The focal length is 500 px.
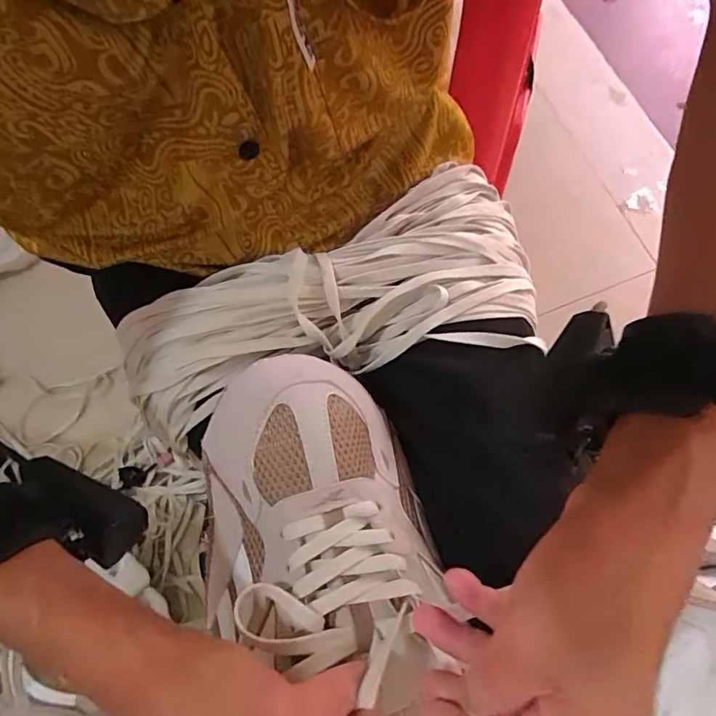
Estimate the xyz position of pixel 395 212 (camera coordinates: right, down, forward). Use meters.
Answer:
(0.026, -0.100, 0.342)

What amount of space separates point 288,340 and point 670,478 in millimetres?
231

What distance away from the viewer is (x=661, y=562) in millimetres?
147

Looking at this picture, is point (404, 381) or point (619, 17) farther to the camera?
point (619, 17)

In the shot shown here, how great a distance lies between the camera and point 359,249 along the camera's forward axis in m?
0.330

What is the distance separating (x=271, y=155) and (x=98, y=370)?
0.588 m

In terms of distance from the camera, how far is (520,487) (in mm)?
281

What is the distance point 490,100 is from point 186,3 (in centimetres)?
38.2

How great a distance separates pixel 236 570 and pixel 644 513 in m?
0.213

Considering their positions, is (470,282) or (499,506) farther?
(470,282)

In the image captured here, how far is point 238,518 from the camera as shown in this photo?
0.930ft

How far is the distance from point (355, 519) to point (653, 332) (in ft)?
0.557

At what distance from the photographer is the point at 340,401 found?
0.288 metres

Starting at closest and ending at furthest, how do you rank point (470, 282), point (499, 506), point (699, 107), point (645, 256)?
1. point (699, 107)
2. point (499, 506)
3. point (470, 282)
4. point (645, 256)

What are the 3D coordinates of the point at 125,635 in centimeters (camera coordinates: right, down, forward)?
(-9.3, 11.1, 19.8)

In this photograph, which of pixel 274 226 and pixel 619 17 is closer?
pixel 274 226

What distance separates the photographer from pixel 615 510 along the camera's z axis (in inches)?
5.96

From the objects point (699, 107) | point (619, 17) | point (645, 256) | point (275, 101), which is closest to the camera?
point (699, 107)

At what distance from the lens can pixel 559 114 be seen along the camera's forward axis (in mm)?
836

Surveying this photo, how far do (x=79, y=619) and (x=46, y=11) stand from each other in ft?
0.774

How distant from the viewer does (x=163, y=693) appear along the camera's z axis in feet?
0.627

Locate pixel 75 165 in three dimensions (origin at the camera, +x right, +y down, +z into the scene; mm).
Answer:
(-147, -100, 258)

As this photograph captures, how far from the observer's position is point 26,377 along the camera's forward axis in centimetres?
70.7
